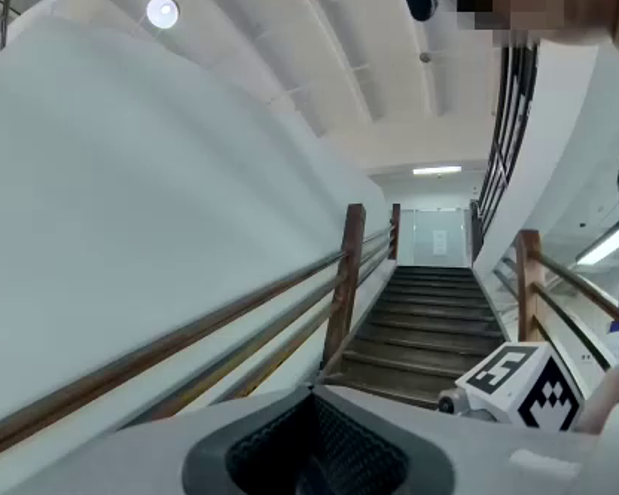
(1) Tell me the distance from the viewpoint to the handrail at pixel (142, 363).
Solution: 0.492 meters
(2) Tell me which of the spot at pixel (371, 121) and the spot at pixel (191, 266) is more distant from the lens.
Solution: the spot at pixel (371, 121)
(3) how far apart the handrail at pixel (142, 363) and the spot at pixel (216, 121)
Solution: 0.925 meters
